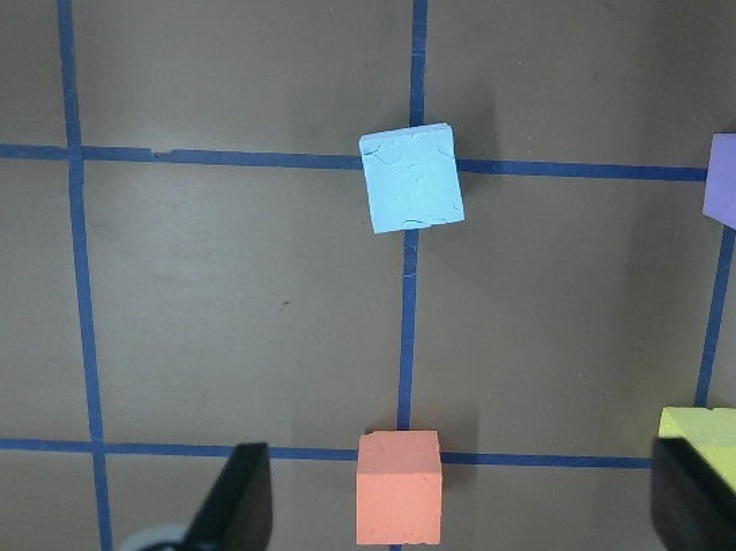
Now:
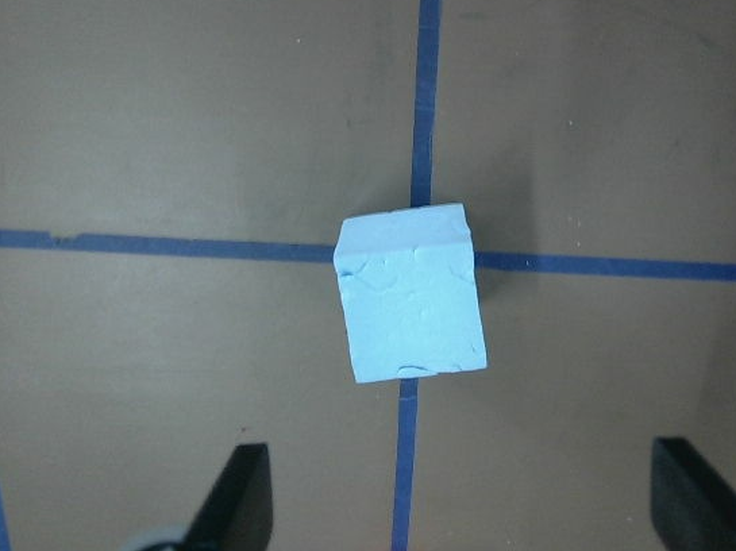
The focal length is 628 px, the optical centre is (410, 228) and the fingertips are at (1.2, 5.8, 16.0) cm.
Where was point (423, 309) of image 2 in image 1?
[420, 178]
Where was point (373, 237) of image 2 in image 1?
[384, 134]
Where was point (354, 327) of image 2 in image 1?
[373, 192]
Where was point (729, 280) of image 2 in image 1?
[640, 178]
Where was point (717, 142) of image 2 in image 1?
[623, 76]
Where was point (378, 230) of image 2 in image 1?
[388, 134]
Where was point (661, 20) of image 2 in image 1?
out of view
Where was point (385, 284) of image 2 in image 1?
[394, 159]
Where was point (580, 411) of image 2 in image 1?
[538, 283]
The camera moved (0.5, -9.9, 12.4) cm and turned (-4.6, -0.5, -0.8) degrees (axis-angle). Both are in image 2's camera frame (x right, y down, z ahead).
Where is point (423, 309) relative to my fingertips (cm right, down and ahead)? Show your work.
In image 1: (420, 178)
Lens distortion: small
Corrected for the turn = (420, 178) rotated by (4.6, 0.5, 0.8) degrees = (427, 127)
Parallax in y = 127 − 309 = -182 px
Pixels from centre = 127 − 228 = -101 px
Depth = (focal length × move down − pixels from centre × move ahead) / parallax = (628 × (-9.9) − (-101) × 12.4) / (-182) = (-6217.2 − (-1252.4)) / (-182) = -4964.8 / (-182) = 27.3 cm
Right of the camera = (x − centre x) × depth / focal length = (423 − 410) × 27.3 / 628 = 0.6 cm
Down from the camera = (y − centre y) × depth / focal length = (309 − 228) × 27.3 / 628 = 3.5 cm
From the fingertips = (right, down, depth) − fingertips = (0.6, 3.5, 27.3) − (1.2, 5.8, 16.0) = (-0.6, -2.3, 11.3) cm
Would closing now pinch that exact spot? no
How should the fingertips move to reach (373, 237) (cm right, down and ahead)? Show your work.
In image 1: (384, 134)
Lens distortion: small
Corrected for the turn = (384, 134) rotated by (4.6, 0.5, 0.8) degrees = (391, 81)
Parallax in y = 81 − 237 = -156 px
Pixels from centre = 81 − 228 = -147 px
Depth = (focal length × move down − pixels from centre × move ahead) / parallax = (628 × (-9.9) − (-147) × 12.4) / (-156) = (-6217.2 − (-1822.8)) / (-156) = -4394.4 / (-156) = 28.2 cm
Right of the camera = (x − centre x) × depth / focal length = (373 − 410) × 28.2 / 628 = -1.7 cm
Down from the camera = (y − centre y) × depth / focal length = (237 − 228) × 28.2 / 628 = 0.4 cm
From the fingertips = (right, down, depth) − fingertips = (-1.7, 0.4, 28.2) − (1.2, 5.8, 16.0) = (-2.9, -5.4, 12.2) cm
Would closing now pinch that exact spot? no
